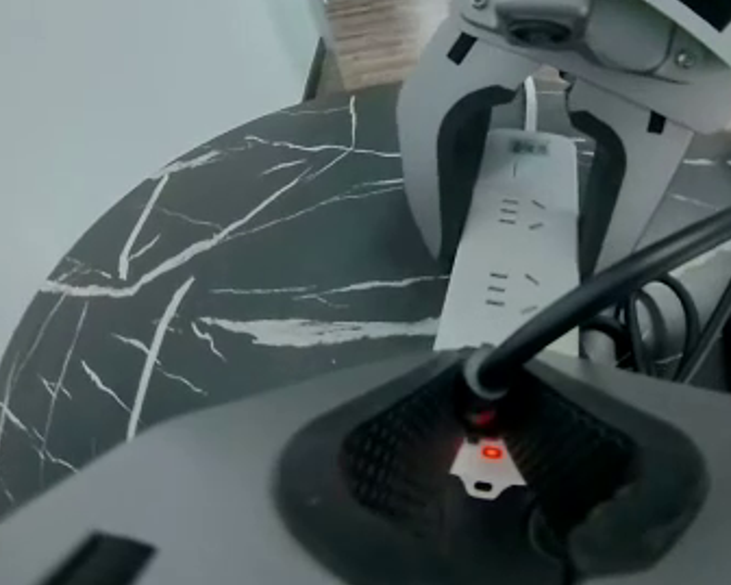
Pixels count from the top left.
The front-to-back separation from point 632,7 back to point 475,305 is 0.083 m.
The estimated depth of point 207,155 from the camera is 0.275 m.
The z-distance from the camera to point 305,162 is 0.237 m.
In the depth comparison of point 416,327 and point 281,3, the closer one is point 416,327.
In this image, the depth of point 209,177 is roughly 0.259 m.
